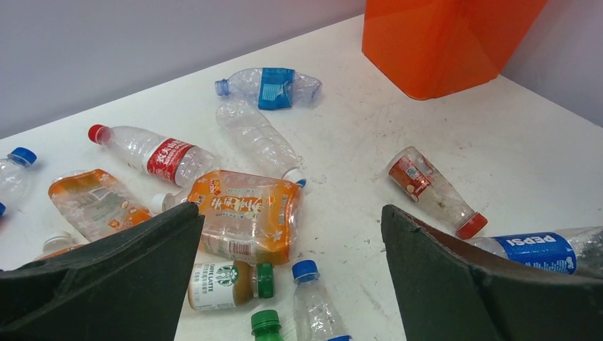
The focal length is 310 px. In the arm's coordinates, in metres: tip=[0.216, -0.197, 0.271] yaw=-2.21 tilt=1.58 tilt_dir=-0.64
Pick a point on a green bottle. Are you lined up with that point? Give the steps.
Green bottle: pixel (264, 319)
Spot straight below the gripper: (292, 335)
Gap right in the image ≈ -0.028 m
Gap up in the image ≈ 0.006 m
Image right, in the arm's axes = (cos(yaw), sin(yaw)) = (cos(-2.21), sin(-2.21)) = (-0.597, -0.803)
Image up, in the arm's axes = (-sin(yaw), cos(yaw)) = (0.803, -0.597)
Move = gap right × image right + gap up × image up = -0.028 × (-0.597, -0.803) + 0.006 × (0.803, -0.597) = (0.022, 0.019) m
New position = tip + move = (0.216, -0.197) + (0.022, 0.019) = (0.238, -0.178) m
Length of the move = √(0.022² + 0.019²) = 0.029 m
Lined up (within 0.02 m)? 0.029 ≥ 0.02, so no
